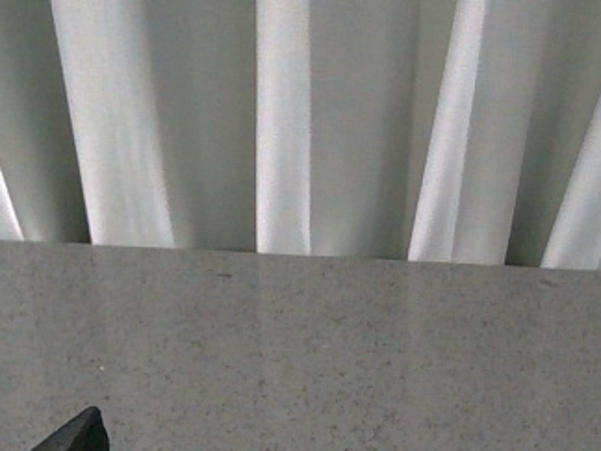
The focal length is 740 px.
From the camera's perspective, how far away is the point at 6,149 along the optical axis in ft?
2.07

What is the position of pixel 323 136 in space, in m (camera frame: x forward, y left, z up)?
(0.604, -0.019, 0.071)

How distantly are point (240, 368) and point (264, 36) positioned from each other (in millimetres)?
245

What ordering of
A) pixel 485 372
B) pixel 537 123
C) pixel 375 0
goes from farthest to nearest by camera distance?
pixel 537 123, pixel 375 0, pixel 485 372

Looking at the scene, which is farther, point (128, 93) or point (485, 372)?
point (128, 93)

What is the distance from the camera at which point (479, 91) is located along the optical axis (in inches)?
22.18

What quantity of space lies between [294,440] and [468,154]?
0.27 m

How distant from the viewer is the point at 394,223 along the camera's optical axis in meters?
0.67

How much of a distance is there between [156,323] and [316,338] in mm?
125

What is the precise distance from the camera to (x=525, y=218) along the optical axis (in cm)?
65.2

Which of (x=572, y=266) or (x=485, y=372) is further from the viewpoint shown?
(x=572, y=266)

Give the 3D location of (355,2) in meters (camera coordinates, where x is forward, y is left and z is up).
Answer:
(0.557, -0.041, 0.163)

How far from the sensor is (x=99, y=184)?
651mm

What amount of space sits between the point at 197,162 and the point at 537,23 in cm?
29.8

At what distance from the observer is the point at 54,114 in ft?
2.15

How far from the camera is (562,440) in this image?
456 mm

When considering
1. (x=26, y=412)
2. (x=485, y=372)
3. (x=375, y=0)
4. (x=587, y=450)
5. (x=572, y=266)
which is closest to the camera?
(x=587, y=450)

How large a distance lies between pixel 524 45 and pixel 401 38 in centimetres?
9.4

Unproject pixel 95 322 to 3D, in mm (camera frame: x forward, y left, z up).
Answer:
(578, 158, -75)

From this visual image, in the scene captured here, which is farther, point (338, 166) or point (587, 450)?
point (338, 166)

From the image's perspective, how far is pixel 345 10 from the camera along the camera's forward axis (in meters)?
0.56

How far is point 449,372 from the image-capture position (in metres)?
0.52

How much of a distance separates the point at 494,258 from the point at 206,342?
0.874ft
